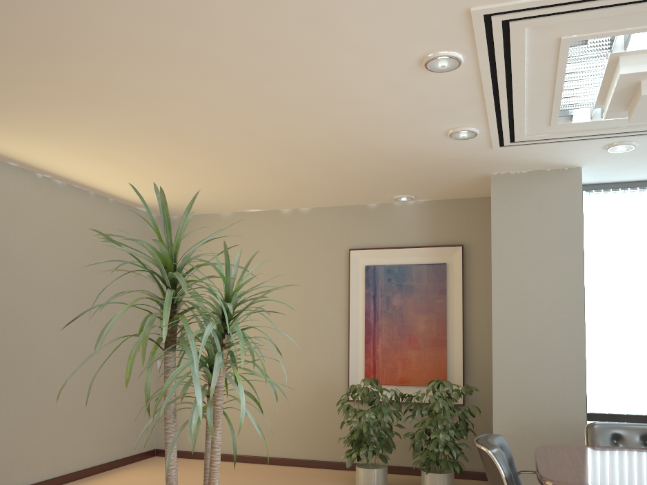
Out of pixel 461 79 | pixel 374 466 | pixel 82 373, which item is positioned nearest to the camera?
pixel 461 79

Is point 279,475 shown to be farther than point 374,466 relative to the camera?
Yes

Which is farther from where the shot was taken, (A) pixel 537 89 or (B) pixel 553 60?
(A) pixel 537 89

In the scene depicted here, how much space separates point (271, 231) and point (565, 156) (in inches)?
138

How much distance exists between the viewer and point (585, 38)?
325cm

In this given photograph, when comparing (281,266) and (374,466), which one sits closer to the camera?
(374,466)

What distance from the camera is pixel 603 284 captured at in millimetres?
6013

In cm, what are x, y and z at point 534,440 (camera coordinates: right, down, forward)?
(189, 176, 526)

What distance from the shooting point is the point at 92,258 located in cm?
662

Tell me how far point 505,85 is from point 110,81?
2422 mm

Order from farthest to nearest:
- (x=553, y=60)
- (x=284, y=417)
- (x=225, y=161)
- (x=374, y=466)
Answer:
(x=284, y=417), (x=374, y=466), (x=225, y=161), (x=553, y=60)

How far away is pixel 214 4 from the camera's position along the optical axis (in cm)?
301

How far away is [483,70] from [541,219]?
235 centimetres

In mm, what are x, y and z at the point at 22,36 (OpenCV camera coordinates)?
(-1580, -1077, 3337)

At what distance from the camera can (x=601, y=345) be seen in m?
5.91

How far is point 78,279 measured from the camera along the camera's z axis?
6391 millimetres

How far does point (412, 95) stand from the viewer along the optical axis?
13.2 ft

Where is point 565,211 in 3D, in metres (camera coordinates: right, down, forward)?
(2.19, -0.27, 5.51)

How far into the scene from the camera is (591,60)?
11.6 ft

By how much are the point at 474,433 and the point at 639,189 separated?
291 cm

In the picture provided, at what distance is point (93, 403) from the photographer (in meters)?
6.46

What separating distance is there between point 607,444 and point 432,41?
315cm

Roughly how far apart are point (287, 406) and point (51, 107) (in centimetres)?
417
